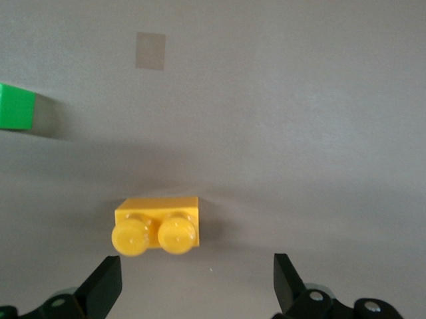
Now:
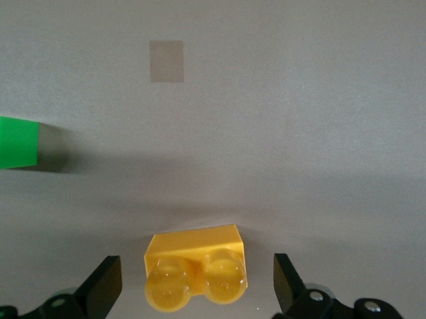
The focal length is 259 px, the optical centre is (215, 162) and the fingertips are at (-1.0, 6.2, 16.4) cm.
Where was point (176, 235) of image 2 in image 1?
[146, 200]
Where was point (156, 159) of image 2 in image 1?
[134, 134]
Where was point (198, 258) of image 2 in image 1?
[159, 216]
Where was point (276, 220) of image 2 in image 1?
[233, 196]
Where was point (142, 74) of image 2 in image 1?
[128, 60]
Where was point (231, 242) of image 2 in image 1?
[189, 207]
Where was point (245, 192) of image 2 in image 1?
[209, 170]
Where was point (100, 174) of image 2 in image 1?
[85, 142]
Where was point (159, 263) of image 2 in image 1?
[127, 217]
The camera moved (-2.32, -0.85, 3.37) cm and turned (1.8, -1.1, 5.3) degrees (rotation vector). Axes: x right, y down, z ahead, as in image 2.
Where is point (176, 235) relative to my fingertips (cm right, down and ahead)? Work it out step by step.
Same point in image 1: (146, 200)
Lens distortion: small
Without the rotation = (146, 200) rotated by (-1.8, 1.1, -5.3) degrees = (155, 214)
Parallax in x = 155 − 176 = -21 px
Pixels from centre = 155 − 215 = -60 px
Depth = (focal length × move right − pixels from centre × move ahead) / parallax = (259 × (-2.32) − (-60) × 3.37) / (-21) = (-600.88 − (-202.2)) / (-21) = -398.68 / (-21) = 19.0 cm
Right of the camera = (x − centre x) × depth / focal length = (176 − 215) × 19.0 / 259 = -2.9 cm
Down from the camera = (y − centre y) × depth / focal length = (235 − 162) × 19.0 / 259 = 5.4 cm
Offset = (right, down, depth) − fingertips = (-2.9, 5.4, 19.0) − (-1.0, 6.2, 16.4) = (-1.9, -0.8, 2.6) cm
Would closing now pinch that exact spot? no
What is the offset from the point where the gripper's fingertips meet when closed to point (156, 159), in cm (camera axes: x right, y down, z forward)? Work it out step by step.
Same point in image 1: (134, 134)
Lens distortion: small
Without the rotation = (134, 134) rotated by (-1.8, 1.1, -5.3) degrees = (138, 150)
Parallax in x = 138 − 156 = -18 px
Pixels from centre = 138 − 215 = -77 px
Depth = (focal length × move right − pixels from centre × move ahead) / parallax = (259 × (-2.32) − (-77) × 3.37) / (-18) = (-600.88 − (-259.49)) / (-18) = -341.39 / (-18) = 19.0 cm
Right of the camera = (x − centre x) × depth / focal length = (156 − 215) × 19.0 / 259 = -4.3 cm
Down from the camera = (y − centre y) × depth / focal length = (159 − 162) × 19.0 / 259 = -0.2 cm
Offset = (right, down, depth) − fingertips = (-4.3, -0.2, 19.0) − (-1.0, 6.2, 16.4) = (-3.3, -6.4, 2.6) cm
Would closing now pinch that exact spot? no
